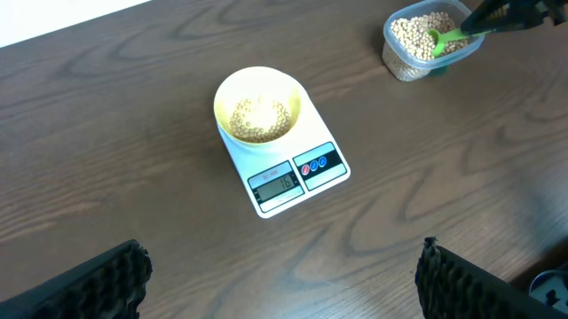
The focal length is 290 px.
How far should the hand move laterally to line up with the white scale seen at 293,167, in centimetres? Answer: 1.1 cm to the right
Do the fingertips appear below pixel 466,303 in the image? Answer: no
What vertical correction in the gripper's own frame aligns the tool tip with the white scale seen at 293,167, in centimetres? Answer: 12.4 cm down
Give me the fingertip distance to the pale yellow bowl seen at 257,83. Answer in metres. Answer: 0.362 m
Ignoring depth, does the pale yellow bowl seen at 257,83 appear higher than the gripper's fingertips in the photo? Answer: yes
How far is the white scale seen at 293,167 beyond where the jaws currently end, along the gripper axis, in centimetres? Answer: 30.6 cm
